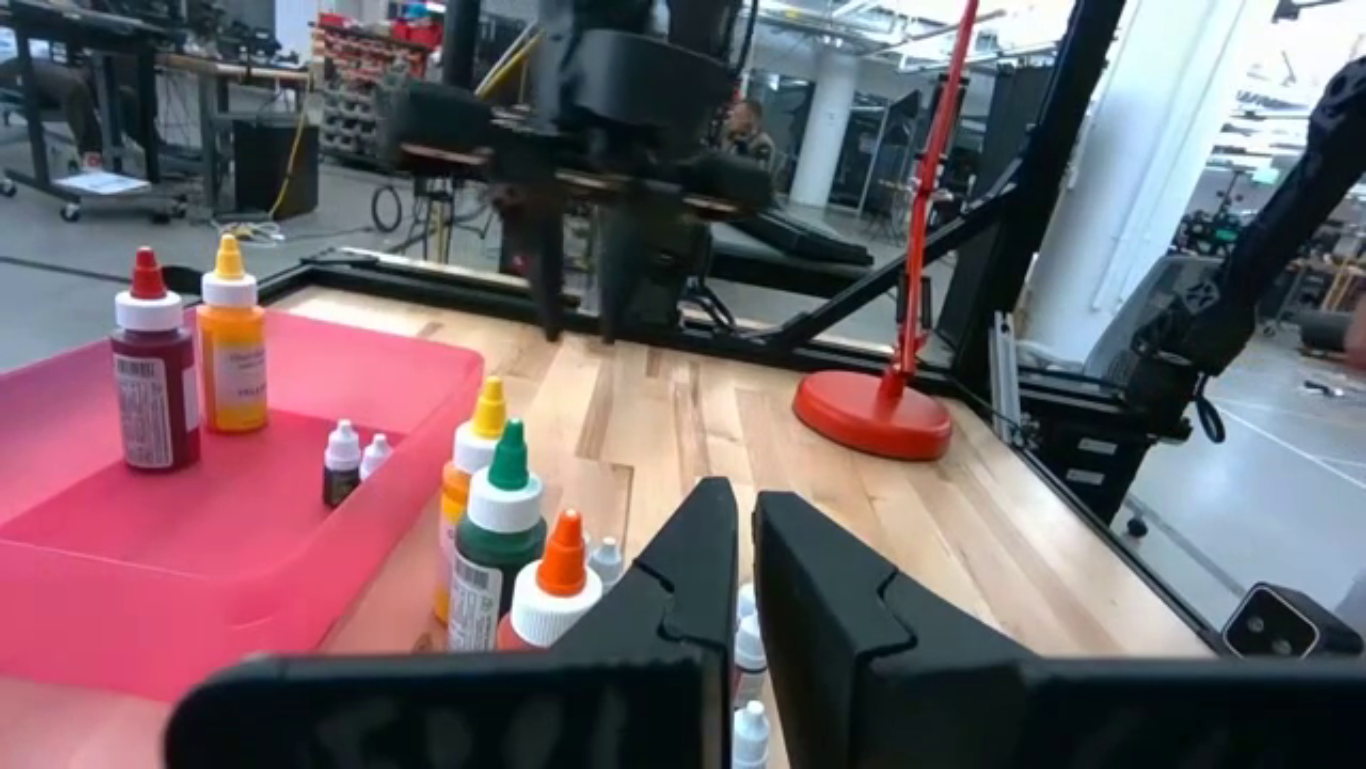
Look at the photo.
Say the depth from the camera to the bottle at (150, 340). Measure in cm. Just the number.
36.5

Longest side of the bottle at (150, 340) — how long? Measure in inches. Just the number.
4.9

